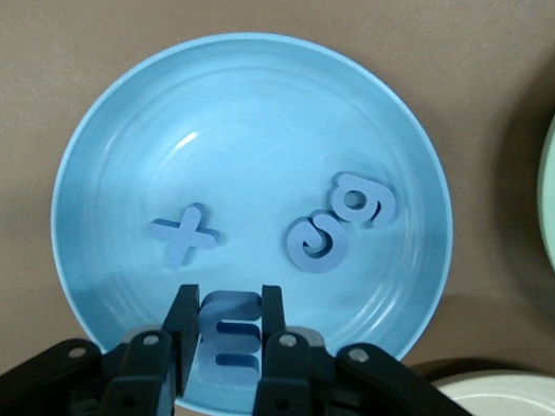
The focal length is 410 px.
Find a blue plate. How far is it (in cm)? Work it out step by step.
Pixel: (232, 98)
Edge pixels: (61, 286), (433, 148)
Apparent span = √((433 - 61)² + (286 - 148)²) = 397 px
Actual span ≈ 19.5 cm
Depth = focal length · actual span / apparent span = 410 · 19.5 / 397 = 20.1 cm
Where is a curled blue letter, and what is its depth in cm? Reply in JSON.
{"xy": [315, 239], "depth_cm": 21.6}
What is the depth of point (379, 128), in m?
0.20
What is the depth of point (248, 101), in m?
0.21
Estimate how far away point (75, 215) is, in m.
0.21
